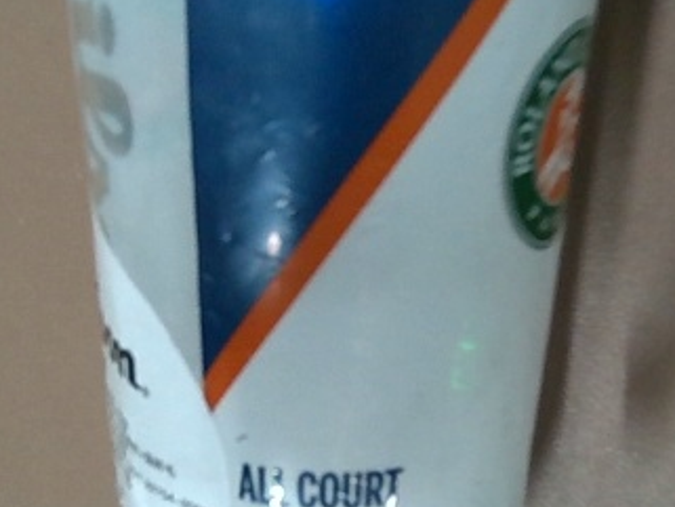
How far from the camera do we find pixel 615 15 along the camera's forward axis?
139mm

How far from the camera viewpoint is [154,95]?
0.098 meters

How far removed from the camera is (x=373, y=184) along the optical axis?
96mm

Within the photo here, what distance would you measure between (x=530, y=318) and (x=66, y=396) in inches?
6.04

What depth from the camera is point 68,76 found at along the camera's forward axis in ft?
0.617

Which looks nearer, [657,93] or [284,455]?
[284,455]

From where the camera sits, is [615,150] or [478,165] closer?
[478,165]

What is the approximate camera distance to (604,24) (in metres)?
0.140

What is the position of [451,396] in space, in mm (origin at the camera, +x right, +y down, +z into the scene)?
(16, 20, 110)

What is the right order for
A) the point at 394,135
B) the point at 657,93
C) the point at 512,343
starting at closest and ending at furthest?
the point at 394,135
the point at 512,343
the point at 657,93

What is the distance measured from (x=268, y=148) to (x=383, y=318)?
0.026 m

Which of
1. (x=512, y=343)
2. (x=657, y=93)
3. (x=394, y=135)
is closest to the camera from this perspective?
(x=394, y=135)

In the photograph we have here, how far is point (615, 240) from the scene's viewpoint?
15.2 centimetres

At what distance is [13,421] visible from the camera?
23.9cm

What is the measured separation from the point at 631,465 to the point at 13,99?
16.2cm

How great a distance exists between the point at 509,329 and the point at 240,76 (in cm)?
5.1

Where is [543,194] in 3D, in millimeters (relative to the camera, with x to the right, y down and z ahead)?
(27, -8, 107)

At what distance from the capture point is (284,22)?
0.089m

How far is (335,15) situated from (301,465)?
0.058m

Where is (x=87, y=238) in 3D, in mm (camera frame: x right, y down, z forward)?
(-61, -3, 203)

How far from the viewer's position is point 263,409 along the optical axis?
10.7 cm

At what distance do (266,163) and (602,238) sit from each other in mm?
82

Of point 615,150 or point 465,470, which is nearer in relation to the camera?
point 465,470
